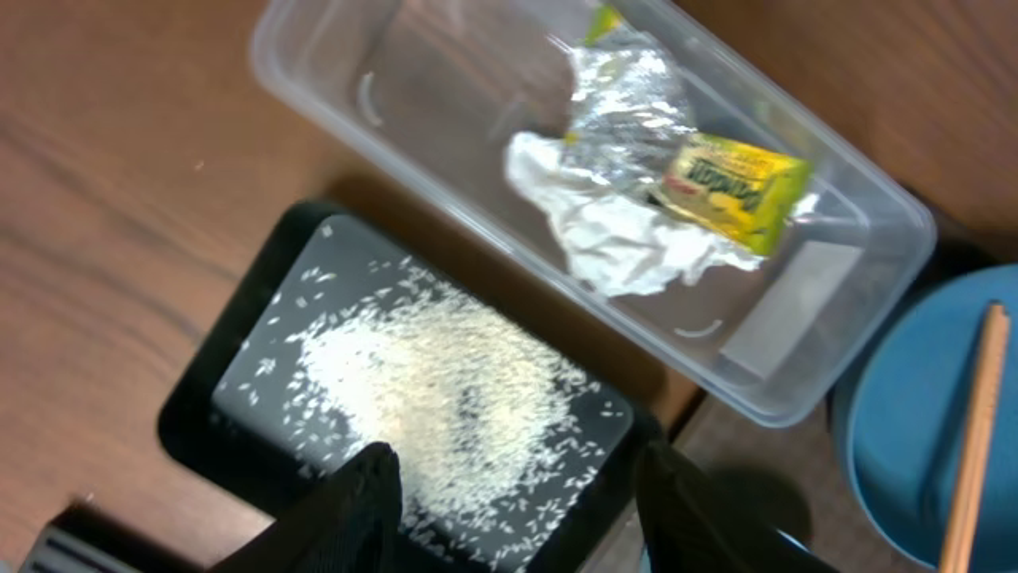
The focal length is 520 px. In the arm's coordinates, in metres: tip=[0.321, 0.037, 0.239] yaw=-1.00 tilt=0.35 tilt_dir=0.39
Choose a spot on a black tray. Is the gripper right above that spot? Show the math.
Black tray: pixel (220, 444)
Going straight down, the gripper lands at: (485, 296)
Offset right in the picture ≈ -0.175 m
Offset up in the picture ≈ -0.098 m
Picture right, in the arm's axes = (cos(yaw), sin(yaw)) = (cos(-1.00), sin(-1.00)) = (0.540, -0.841)
Picture up, in the arm's axes = (-sin(yaw), cos(yaw)) = (0.841, 0.540)
Move = offset right * picture right + offset up * picture up = -0.175 * (0.540, -0.841) + (-0.098) * (0.841, 0.540) = (-0.177, 0.094) m
Target = tip + move = (0.321, 0.037) + (-0.177, 0.094) = (0.144, 0.131) m
Distance to move = sqrt((-0.177)^2 + 0.094^2) = 0.200 m
Lined up (within 0.02 m)? 0.200 >= 0.02, so no
